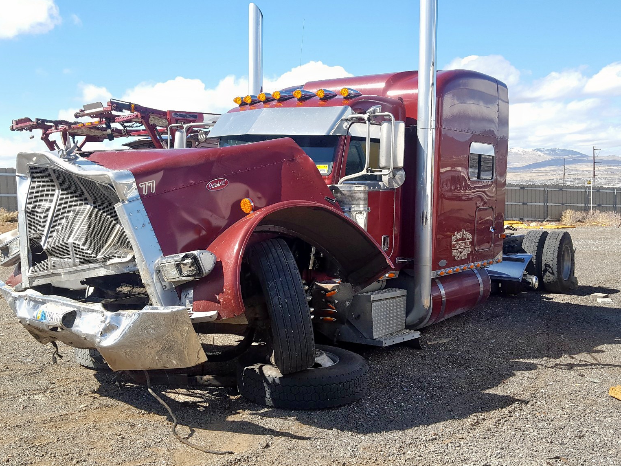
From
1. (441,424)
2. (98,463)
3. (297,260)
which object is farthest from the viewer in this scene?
(297,260)

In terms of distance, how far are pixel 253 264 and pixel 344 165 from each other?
1743 mm

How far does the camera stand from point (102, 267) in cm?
388

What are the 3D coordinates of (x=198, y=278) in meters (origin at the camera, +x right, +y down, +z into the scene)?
(-0.66, 0.27, 3.52)

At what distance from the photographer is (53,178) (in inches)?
165

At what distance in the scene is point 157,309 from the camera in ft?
10.9

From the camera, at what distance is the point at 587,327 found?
7097 millimetres

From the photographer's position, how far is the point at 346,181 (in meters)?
5.35

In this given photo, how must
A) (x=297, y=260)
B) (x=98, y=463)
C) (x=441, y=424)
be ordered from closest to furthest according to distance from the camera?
(x=98, y=463), (x=441, y=424), (x=297, y=260)

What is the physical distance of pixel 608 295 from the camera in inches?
360

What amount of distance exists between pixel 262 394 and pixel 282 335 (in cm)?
58

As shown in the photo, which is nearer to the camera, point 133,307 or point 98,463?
point 98,463

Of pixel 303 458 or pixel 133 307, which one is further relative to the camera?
pixel 133 307

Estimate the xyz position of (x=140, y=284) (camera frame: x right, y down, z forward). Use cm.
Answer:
(-122, 36, 426)

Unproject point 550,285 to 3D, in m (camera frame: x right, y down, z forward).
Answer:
(3.74, 0.82, 9.31)

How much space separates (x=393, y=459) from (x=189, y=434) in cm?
126

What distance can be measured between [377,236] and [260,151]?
1.90 metres

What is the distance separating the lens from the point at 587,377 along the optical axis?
16.7ft

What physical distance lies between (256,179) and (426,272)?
252 cm

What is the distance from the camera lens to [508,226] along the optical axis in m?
10.5

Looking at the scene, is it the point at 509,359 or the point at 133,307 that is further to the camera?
the point at 509,359

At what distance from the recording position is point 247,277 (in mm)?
4114

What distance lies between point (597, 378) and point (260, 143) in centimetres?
344
